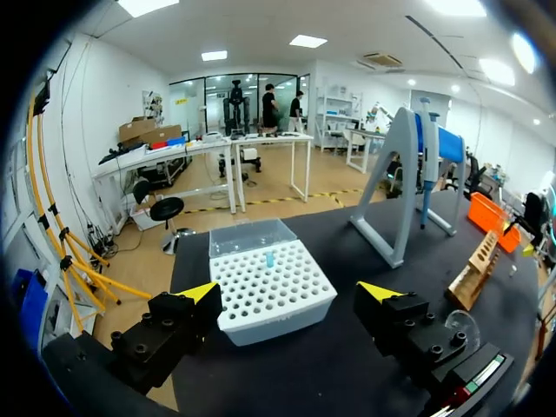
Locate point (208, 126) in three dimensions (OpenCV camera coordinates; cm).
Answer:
(-236.7, -272.4, 465.2)

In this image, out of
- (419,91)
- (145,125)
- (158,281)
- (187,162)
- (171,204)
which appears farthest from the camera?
(419,91)

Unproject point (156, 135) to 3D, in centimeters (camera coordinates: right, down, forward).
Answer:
(-193.5, -121.2, 202.6)

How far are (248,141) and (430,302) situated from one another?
161.7cm

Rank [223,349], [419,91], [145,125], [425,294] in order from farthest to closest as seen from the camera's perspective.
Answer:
[419,91] → [145,125] → [425,294] → [223,349]

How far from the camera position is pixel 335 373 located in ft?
0.502

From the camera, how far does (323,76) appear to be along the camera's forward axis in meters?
3.596

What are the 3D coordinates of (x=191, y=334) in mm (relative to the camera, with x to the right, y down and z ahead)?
(-45, 55, 65)

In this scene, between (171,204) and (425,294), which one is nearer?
(425,294)

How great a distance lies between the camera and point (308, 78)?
4.025m

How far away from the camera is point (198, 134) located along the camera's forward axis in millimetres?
4651

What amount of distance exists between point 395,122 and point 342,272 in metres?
0.270

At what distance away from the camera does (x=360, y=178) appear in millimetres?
2864

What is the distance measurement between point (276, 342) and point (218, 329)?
78mm

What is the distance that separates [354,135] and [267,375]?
163.26 inches

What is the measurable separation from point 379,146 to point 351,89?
1797 mm

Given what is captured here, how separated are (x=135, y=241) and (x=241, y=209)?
4.049 ft

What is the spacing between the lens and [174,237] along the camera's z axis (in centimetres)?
144.3

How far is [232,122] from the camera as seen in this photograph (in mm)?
2619

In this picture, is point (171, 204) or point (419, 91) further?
point (419, 91)

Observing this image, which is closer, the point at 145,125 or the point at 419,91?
the point at 145,125

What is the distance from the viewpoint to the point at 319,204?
6.789 ft

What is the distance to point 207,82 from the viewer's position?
153.77 inches
